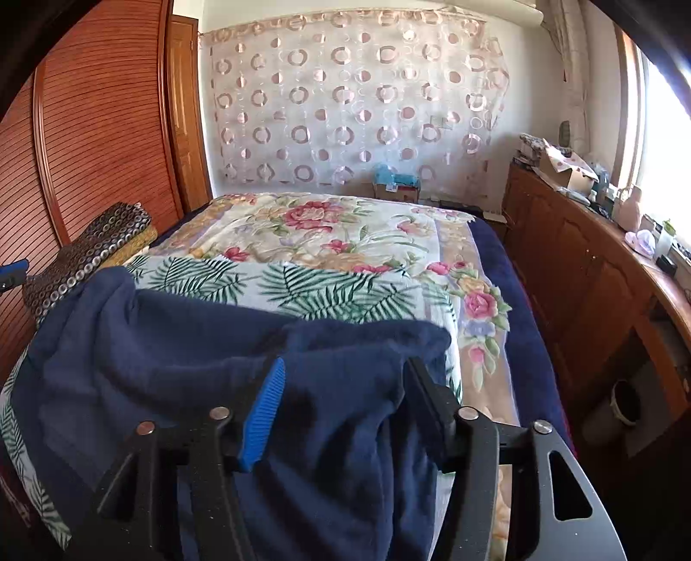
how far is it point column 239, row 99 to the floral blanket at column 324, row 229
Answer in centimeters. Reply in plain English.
Somewhere around 146.8 centimetres.
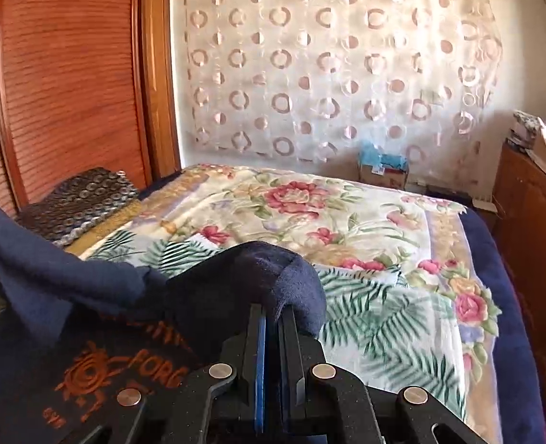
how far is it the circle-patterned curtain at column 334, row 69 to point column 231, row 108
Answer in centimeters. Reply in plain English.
Somewhere around 76.4 centimetres.
